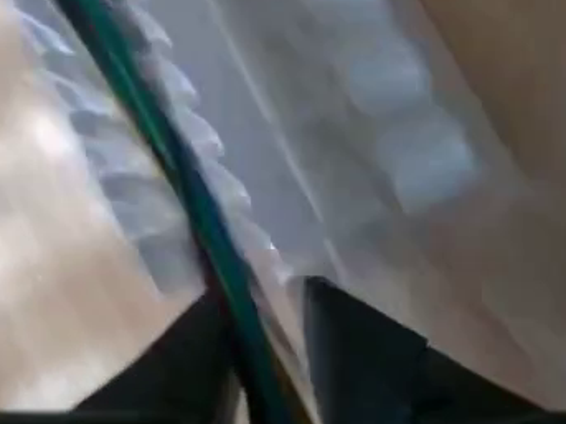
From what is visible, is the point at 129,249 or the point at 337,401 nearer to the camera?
the point at 337,401

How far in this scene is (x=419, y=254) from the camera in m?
0.105

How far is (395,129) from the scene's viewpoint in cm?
9.8

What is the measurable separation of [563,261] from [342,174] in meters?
0.041

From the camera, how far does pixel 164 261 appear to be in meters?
0.161

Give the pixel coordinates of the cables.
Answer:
(243,339)

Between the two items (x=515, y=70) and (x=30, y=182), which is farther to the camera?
(x=30, y=182)

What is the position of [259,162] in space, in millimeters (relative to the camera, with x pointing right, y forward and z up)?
(-5, 120, 11)

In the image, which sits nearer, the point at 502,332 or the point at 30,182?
the point at 502,332

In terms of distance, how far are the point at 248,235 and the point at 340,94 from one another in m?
0.045

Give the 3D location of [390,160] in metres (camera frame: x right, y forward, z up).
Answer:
(0.019, 0.101, 0.009)

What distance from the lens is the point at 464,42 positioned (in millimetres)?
88

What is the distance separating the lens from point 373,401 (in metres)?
0.069

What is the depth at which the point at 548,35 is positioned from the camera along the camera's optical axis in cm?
8.3

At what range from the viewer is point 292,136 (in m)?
0.112

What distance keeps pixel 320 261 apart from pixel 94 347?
14.3 centimetres

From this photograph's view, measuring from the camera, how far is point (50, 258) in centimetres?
22.1

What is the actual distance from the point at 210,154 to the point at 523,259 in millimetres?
71
